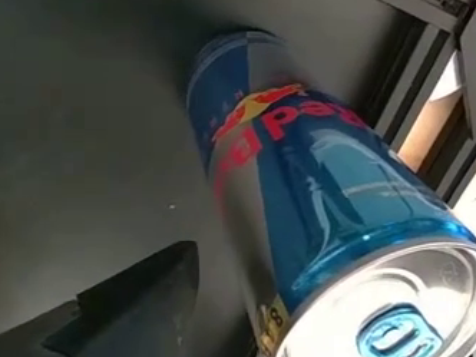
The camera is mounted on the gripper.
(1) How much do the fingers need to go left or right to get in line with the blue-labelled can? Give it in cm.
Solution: Right: 0.3 centimetres
